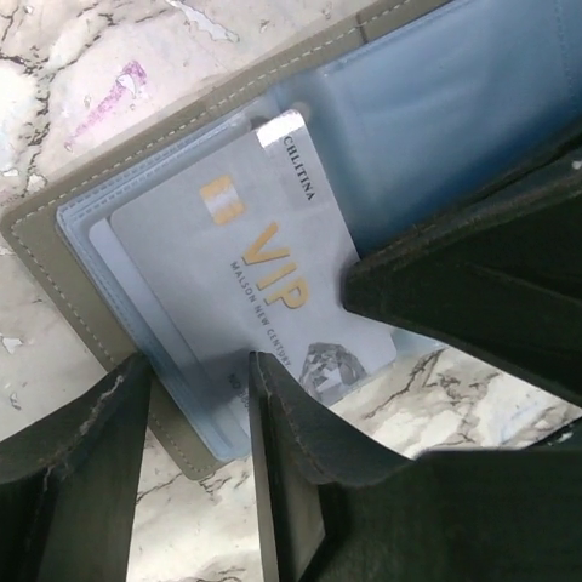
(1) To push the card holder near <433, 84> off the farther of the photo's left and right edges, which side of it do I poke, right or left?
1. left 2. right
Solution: 2.
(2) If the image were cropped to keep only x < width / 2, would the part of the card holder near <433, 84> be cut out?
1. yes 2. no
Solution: 1.
